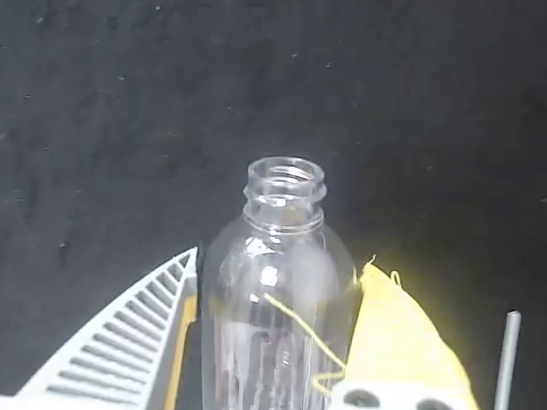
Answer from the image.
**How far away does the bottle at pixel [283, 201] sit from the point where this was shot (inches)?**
Approx. 4.5 inches

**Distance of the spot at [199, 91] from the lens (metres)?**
Approx. 0.197 metres

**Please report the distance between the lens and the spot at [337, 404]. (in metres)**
Approx. 0.076 metres

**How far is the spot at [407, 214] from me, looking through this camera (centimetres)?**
Approx. 19.6 centimetres

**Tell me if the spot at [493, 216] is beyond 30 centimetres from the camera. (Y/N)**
N

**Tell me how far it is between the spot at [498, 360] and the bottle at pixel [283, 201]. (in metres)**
Approx. 0.145 metres

